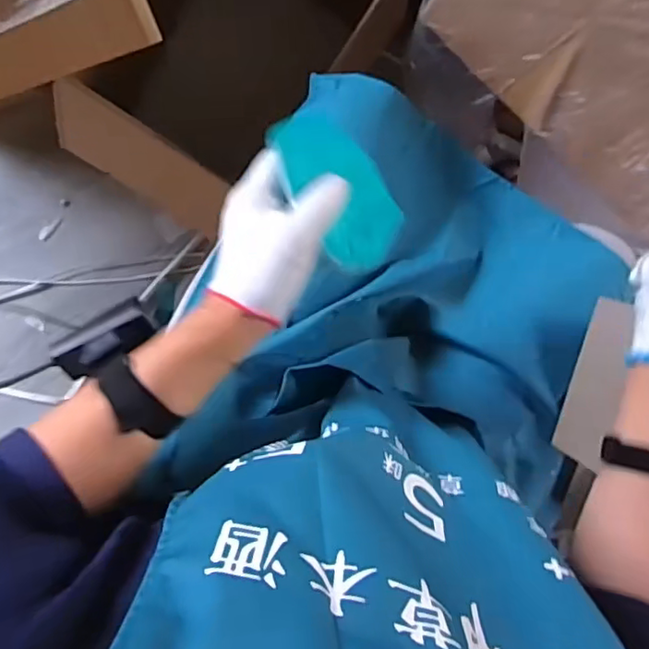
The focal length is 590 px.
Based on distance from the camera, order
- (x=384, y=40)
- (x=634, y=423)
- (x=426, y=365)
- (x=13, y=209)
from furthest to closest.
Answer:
(x=13, y=209)
(x=384, y=40)
(x=426, y=365)
(x=634, y=423)

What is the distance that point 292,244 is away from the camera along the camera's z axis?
381 millimetres

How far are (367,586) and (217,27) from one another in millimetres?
932

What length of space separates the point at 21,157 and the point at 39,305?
0.255 metres

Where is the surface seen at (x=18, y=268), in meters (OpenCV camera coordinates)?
(-0.533, -0.098, 1.035)

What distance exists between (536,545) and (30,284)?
0.954 meters

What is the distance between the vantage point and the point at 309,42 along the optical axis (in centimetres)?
100.5

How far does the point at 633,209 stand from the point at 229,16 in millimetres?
678

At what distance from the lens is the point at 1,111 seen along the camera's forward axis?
1.023m

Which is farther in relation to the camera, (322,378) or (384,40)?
(384,40)

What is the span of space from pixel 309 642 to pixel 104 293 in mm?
935

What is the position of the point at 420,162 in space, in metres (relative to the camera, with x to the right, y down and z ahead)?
(0.098, -0.165, 0.607)

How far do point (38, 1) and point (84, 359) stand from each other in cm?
35.1

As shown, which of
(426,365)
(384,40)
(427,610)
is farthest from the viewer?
(384,40)

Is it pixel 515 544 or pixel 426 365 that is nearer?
pixel 515 544

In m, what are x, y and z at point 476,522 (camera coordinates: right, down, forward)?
(0.095, 0.124, 0.369)

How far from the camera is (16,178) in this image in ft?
3.369

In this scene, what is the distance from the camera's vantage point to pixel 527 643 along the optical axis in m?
0.296

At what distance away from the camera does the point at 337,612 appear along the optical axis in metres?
0.249

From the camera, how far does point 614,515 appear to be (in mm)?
449

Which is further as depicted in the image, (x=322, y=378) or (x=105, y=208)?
(x=105, y=208)

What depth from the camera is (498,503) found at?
15.32 inches

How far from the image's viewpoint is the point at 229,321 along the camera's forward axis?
0.392 meters
